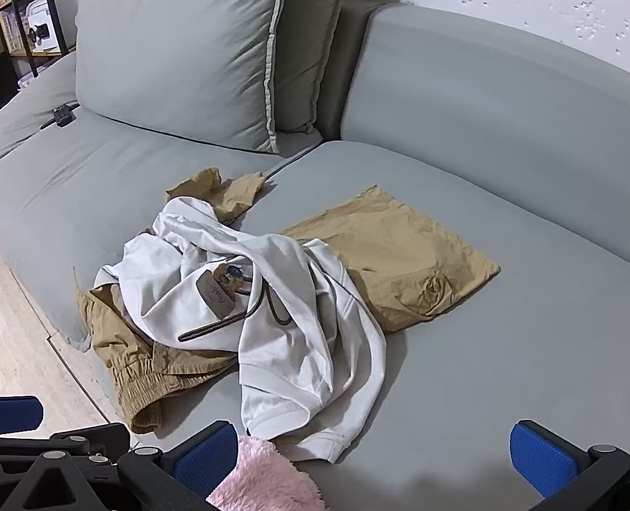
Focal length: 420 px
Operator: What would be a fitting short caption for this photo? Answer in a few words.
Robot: Rumpled clothes on a sofa
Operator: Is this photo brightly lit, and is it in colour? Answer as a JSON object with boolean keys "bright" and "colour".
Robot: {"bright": true, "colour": true}
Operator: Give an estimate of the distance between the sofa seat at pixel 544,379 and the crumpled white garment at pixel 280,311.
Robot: The Euclidean distance from the sofa seat at pixel 544,379 to the crumpled white garment at pixel 280,311 measures 28.2 cm.
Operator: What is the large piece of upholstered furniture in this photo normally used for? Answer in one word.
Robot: Sitting
